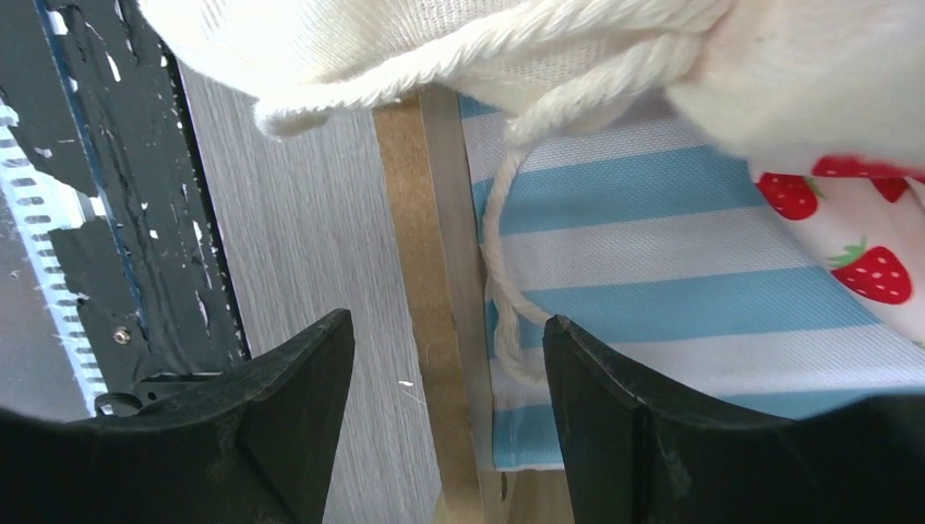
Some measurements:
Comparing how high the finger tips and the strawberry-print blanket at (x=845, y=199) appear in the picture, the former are lower.
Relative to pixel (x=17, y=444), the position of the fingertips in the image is higher.
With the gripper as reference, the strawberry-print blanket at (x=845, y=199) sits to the right.
